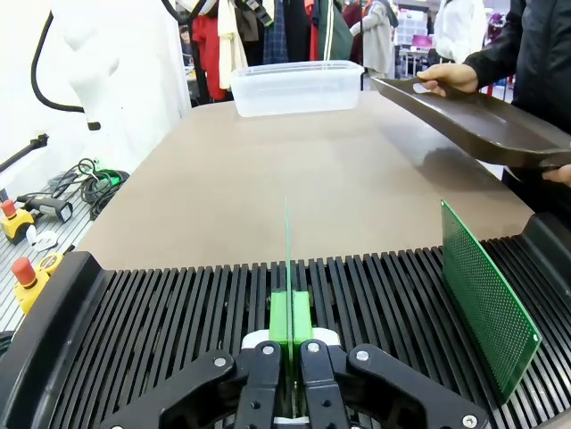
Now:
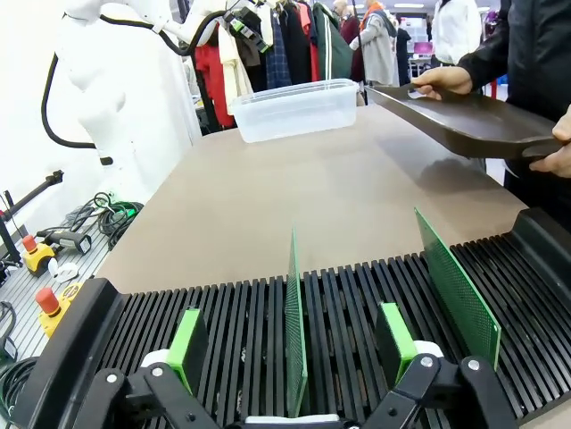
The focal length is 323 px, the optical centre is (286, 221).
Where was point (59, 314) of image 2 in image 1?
[35, 286]
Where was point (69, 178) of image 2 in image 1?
[54, 142]
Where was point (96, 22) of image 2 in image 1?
out of view
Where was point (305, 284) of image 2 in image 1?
[311, 272]
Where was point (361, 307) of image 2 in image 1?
[372, 300]
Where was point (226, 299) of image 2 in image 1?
[223, 284]
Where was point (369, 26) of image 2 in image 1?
[371, 13]
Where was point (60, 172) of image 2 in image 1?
[45, 136]
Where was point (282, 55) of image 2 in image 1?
[281, 33]
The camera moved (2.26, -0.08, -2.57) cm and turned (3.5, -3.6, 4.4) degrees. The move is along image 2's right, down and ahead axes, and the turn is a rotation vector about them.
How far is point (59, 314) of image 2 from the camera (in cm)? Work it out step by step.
Same point in image 1: (35, 286)
Lens distortion: too large to triangulate
Depth ~ 44.2 cm
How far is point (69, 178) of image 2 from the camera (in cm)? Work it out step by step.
Same point in image 1: (54, 142)
Lens distortion: too large to triangulate
Depth ~ 121.4 cm
